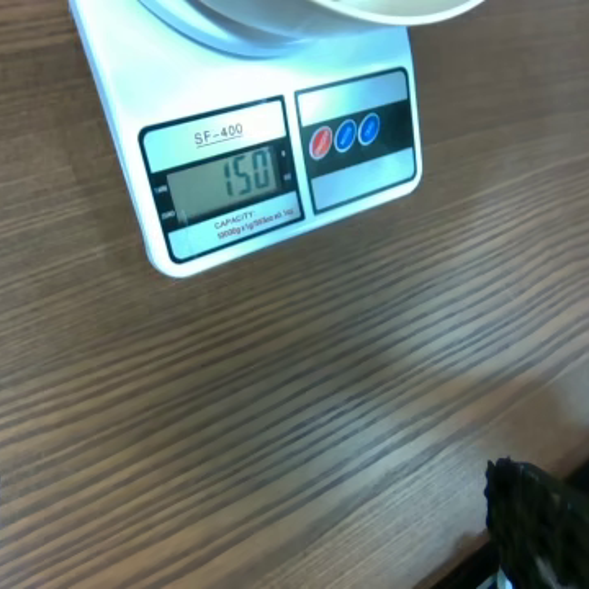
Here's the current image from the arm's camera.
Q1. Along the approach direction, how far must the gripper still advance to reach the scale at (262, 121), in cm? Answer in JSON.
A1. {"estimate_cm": 16.0}

